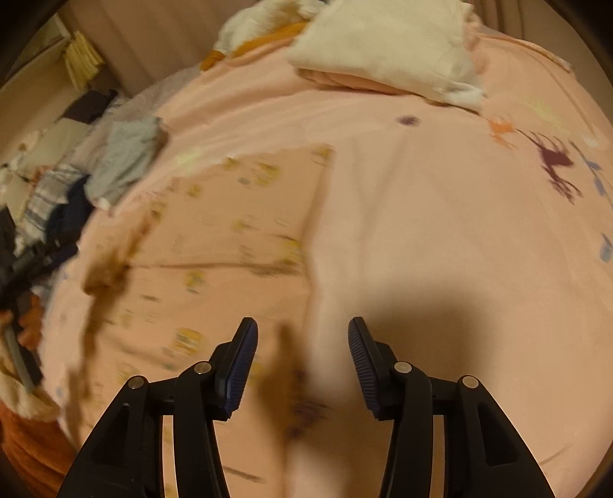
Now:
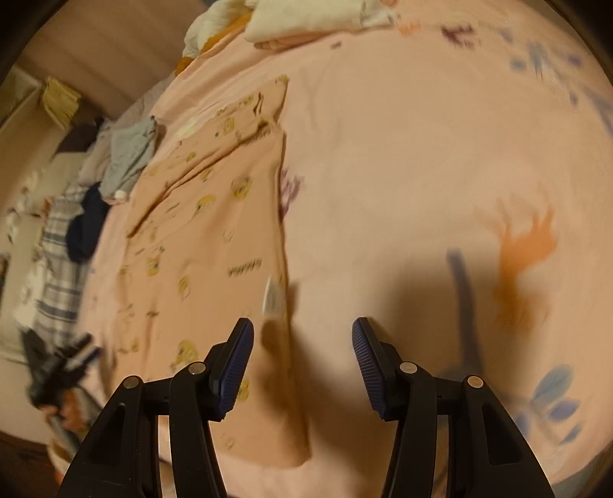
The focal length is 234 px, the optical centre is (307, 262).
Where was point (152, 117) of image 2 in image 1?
[157, 119]
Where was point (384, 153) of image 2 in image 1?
hidden
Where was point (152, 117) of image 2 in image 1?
[157, 120]
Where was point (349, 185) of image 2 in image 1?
hidden
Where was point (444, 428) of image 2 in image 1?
on the gripper
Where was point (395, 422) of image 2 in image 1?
on the gripper
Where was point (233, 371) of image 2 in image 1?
on the gripper
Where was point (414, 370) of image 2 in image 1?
on the gripper
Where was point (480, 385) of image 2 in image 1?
on the gripper
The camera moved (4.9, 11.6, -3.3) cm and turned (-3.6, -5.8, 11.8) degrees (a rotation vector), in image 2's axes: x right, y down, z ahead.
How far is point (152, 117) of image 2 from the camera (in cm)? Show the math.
In image 1: (157, 120)
Lens distortion: too large to triangulate
Depth ≈ 46.7 cm
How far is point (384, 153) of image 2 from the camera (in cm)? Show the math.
In image 1: hidden, so can't triangulate
Depth ≈ 13.2 cm
